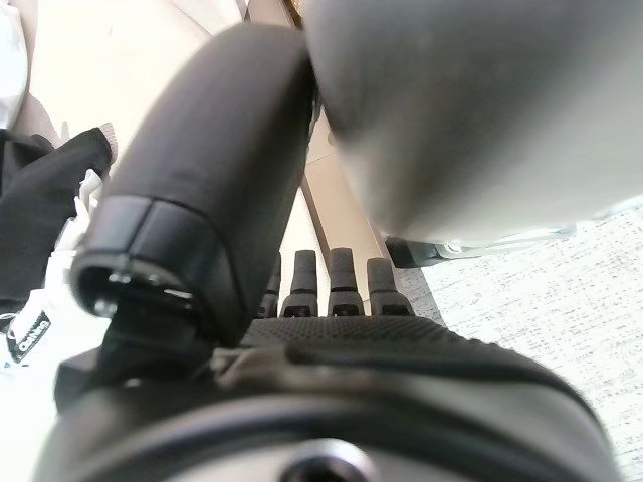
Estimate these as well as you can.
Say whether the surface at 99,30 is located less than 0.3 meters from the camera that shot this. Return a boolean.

False

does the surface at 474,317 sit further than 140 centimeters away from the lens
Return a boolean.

False

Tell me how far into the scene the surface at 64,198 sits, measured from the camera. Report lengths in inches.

About 11.4 inches.

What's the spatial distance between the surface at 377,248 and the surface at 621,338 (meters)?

About 0.458 meters.

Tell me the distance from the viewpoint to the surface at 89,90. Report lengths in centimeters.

About 37.7 centimeters.

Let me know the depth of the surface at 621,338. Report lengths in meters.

About 0.513 meters.

